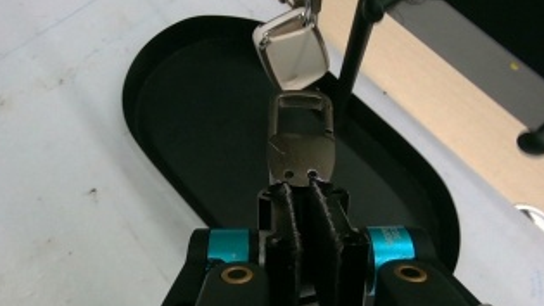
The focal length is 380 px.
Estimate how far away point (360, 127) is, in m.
0.312
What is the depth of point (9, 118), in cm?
32.5
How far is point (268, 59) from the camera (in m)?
0.230
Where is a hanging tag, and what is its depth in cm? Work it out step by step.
Pixel: (292, 49)
Edge pixels: (265, 65), (322, 36)
Span in the image = sqrt((322 - 265)^2 + (65 - 36)^2) = 64 px
True span: about 3.9 cm
Distance = focal length * true span / span in the image = 380 * 3.9 / 64 = 23.2 cm
